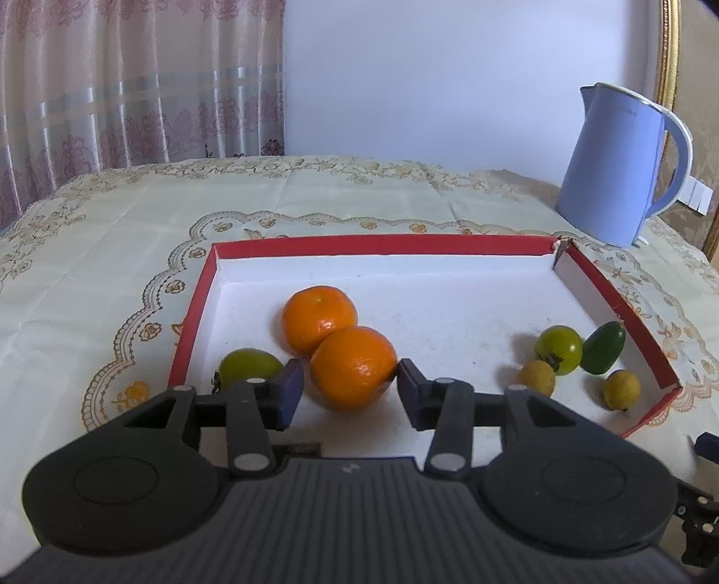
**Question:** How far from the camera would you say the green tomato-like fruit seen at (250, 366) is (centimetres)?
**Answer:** Close to 14.9 centimetres.

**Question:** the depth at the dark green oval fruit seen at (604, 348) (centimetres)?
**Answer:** Looks like 17.9 centimetres.

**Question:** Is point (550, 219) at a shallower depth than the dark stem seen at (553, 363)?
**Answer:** No.

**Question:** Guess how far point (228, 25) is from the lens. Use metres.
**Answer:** The depth is 0.771 metres.

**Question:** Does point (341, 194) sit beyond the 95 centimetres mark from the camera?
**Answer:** No.

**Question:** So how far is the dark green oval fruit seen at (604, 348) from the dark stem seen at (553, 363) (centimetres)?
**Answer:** Close to 4.9 centimetres.

